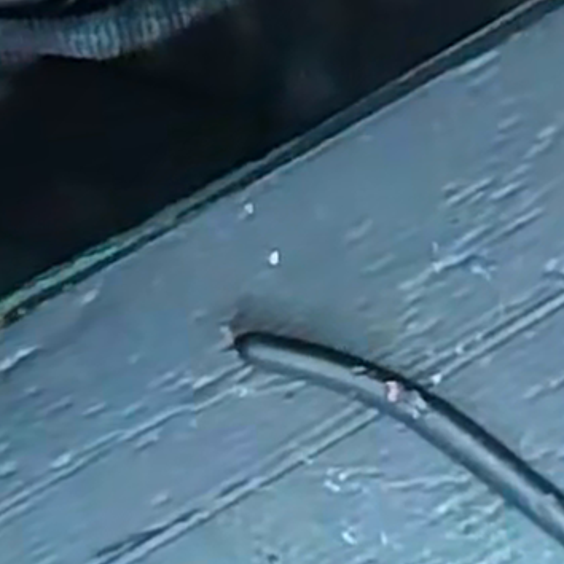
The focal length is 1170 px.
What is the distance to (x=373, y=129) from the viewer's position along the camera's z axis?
12.09 inches

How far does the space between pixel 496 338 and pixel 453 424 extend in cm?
2.9

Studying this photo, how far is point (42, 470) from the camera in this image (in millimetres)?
288

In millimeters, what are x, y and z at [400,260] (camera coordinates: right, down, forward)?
(30, -6, 301)

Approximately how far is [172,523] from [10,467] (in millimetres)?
42

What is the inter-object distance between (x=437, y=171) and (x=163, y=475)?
104 mm

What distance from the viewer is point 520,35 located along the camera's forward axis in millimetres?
313

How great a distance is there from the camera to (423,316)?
11.75 inches

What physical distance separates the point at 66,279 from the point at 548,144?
13.0 centimetres

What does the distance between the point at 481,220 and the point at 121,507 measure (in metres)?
0.116

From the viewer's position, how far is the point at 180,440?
0.954 ft

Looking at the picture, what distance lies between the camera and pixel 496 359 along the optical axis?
0.974ft

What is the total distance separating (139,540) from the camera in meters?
0.286

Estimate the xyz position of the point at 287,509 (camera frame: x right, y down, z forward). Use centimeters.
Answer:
(0.1, 5.6, 28.9)

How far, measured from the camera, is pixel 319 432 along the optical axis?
11.52 inches

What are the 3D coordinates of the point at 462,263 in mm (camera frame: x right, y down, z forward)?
(46, -5, 300)

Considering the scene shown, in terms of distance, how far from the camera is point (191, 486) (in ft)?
0.949

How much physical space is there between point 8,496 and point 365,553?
8.8cm
